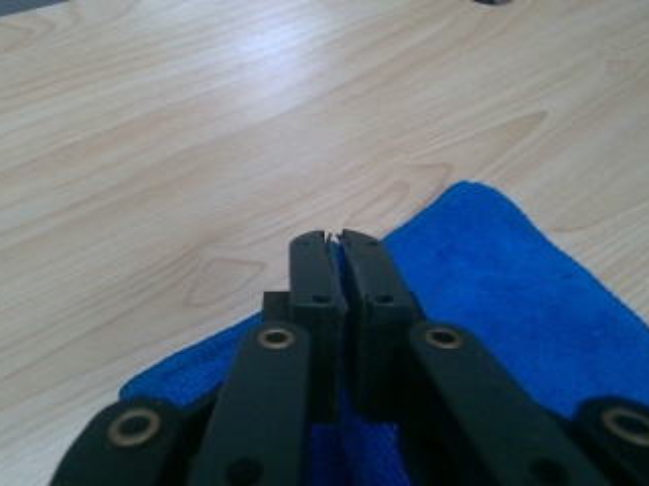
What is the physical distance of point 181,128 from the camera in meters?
0.189

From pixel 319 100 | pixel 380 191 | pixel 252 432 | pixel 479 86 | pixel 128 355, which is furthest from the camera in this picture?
pixel 479 86

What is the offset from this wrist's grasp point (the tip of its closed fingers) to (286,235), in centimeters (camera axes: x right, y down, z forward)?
(-1.5, -1.0, 5.6)

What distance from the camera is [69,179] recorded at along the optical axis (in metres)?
0.166

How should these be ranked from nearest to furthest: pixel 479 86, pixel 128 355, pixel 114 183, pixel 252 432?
pixel 252 432 < pixel 128 355 < pixel 114 183 < pixel 479 86

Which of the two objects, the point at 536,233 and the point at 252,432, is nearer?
the point at 252,432

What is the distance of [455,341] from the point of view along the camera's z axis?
7.5 centimetres

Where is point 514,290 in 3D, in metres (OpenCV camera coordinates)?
(0.071, 0.018, 0.172)

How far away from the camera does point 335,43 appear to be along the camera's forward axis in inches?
9.38

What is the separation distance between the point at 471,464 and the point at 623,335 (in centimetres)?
14.5

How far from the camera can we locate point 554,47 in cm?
26.9

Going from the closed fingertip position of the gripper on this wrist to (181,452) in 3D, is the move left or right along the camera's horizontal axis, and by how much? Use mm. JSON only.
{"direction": "left", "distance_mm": 19}

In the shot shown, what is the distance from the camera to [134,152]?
0.178 metres

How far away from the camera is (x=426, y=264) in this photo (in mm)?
172

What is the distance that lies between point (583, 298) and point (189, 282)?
14.7 cm

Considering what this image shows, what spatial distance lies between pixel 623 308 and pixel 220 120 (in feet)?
0.589

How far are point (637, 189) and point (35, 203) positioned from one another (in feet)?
0.860

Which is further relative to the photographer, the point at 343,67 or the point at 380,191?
the point at 343,67

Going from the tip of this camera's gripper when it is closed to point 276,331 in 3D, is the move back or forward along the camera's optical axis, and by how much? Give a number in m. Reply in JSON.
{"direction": "back", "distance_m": 0.039}

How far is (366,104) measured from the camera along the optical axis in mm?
217

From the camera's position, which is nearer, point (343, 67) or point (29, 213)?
point (29, 213)

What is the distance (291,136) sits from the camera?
198 mm

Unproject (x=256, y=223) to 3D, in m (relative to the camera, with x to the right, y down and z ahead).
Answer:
(-0.027, -0.008, 0.171)

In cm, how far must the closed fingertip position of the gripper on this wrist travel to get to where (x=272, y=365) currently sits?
5.0

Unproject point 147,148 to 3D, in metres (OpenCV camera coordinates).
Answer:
(-0.075, -0.040, 0.180)

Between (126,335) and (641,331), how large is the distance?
18.3 cm

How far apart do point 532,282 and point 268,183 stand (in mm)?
110
